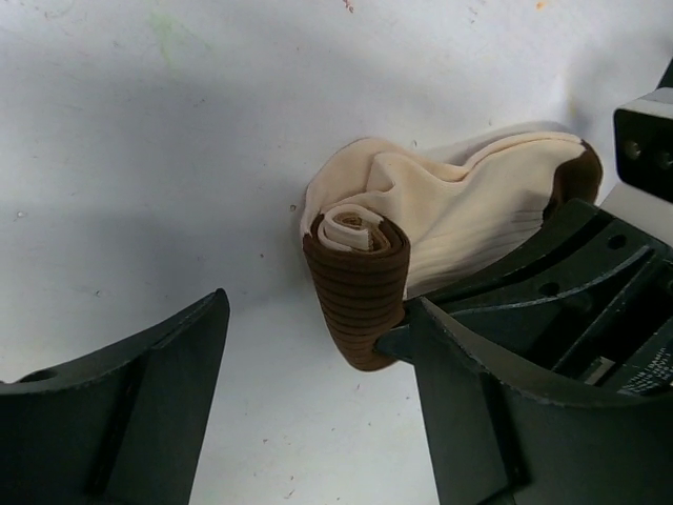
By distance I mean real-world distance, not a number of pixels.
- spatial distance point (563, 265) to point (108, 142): 0.18 meters.
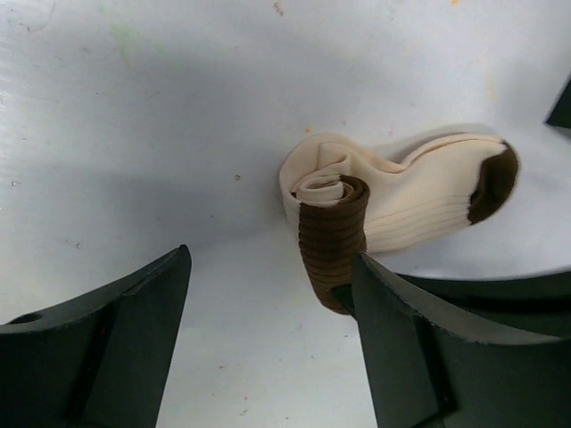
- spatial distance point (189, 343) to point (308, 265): 0.08 meters.
